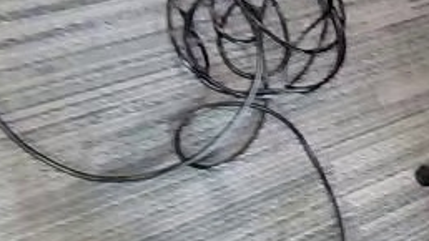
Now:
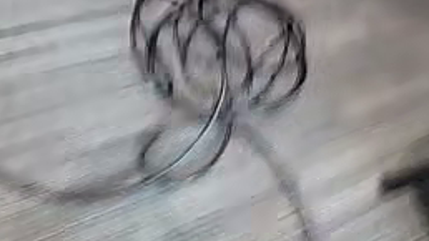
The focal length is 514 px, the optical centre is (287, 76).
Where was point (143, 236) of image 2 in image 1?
[176, 220]
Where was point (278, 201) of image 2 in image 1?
[313, 190]
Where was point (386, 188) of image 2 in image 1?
[425, 180]
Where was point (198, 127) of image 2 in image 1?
[232, 111]
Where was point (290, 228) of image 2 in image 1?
[324, 218]
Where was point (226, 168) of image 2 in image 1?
[261, 154]
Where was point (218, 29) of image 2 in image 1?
[255, 8]
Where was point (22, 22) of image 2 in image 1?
[60, 0]
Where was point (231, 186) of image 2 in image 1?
[265, 173]
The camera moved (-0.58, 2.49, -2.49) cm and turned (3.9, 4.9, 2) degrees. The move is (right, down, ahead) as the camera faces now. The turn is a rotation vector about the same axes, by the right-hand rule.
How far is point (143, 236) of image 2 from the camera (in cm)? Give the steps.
In image 1: (176, 220)
Lens distortion: small
Without the rotation = (176, 220) rotated by (-3.9, -4.9, -2) degrees = (132, 267)
Shift in y = 267 - 236 = 31 px
Pixels from centre = 267 - 76 = 191 px
Depth = (focal length × move down - pixels from centre × move ahead) / shift = (514 × 2.49 - 191 × (-2.49)) / 31 = (1279.86 - (-475.59)) / 31 = 1755.45 / 31 = 56.6 cm
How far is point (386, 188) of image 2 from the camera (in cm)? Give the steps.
In image 1: (425, 180)
Lens distortion: small
Without the rotation = (425, 180) rotated by (-3.9, -4.9, -2) degrees = (385, 210)
Shift in y = 210 - 188 = 22 px
Pixels from centre = 210 - 76 = 134 px
Depth = (focal length × move down - pixels from centre × move ahead) / shift = (514 × 2.49 - 134 × (-2.49)) / 22 = (1279.86 - (-333.66)) / 22 = 1613.52 / 22 = 73.3 cm
